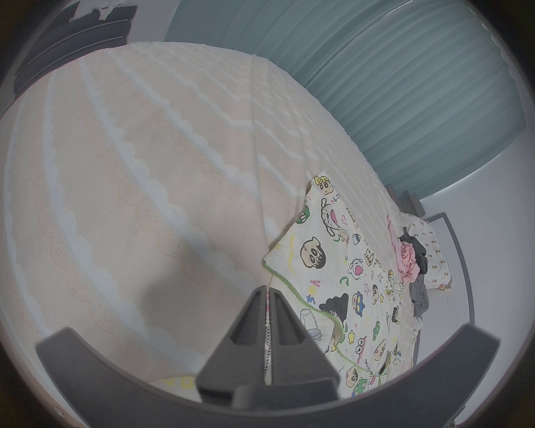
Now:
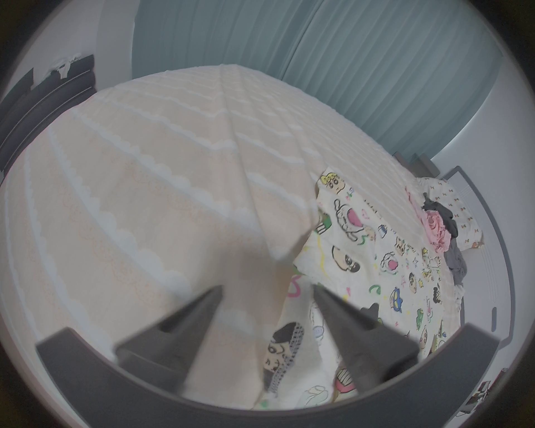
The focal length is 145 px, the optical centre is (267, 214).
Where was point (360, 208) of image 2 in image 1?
[341, 213]
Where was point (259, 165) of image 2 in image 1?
[266, 150]
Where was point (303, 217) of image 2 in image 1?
[291, 201]
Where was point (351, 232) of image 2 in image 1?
[331, 227]
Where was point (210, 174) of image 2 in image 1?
[225, 142]
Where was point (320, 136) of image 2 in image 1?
[323, 146]
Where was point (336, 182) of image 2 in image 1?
[326, 186]
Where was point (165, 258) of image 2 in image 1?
[171, 193]
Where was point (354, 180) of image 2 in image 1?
[341, 190]
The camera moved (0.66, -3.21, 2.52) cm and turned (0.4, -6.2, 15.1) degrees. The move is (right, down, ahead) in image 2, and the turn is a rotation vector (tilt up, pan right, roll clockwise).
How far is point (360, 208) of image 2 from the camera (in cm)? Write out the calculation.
In image 1: (341, 213)
Lens distortion: too large to triangulate
Estimated depth ≈ 23.0 cm
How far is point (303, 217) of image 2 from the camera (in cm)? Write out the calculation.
In image 1: (291, 201)
Lens distortion: small
Without the rotation = (291, 201) rotated by (-0.4, 6.2, -15.1) degrees = (303, 194)
Parallax in y = 194 − 217 = -23 px
Pixels from centre = 194 − 214 = -20 px
Depth = (focal length × move down − pixels from centre × move ahead) / parallax = (145 × (-3.21) − (-20) × 2.52) / (-23) = (-465.45 − (-50.4)) / (-23) = -415.05 / (-23) = 18.0 cm
